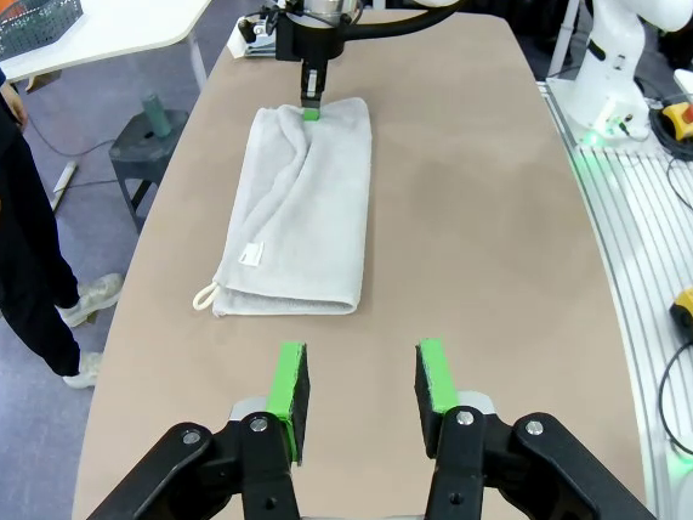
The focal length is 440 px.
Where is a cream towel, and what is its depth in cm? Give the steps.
Pixel: (304, 210)
Endpoints: (234, 202), (368, 211)
Size in pixels = √((368 - 234)² + (211 - 202)²) = 134 px
True size ≈ 17.5 cm
Depth = focal length × true size / size in pixels = 440 × 17.5 / 134 = 57.5 cm
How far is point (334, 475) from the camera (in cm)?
37.3
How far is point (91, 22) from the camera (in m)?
1.005
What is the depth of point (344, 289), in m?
0.482
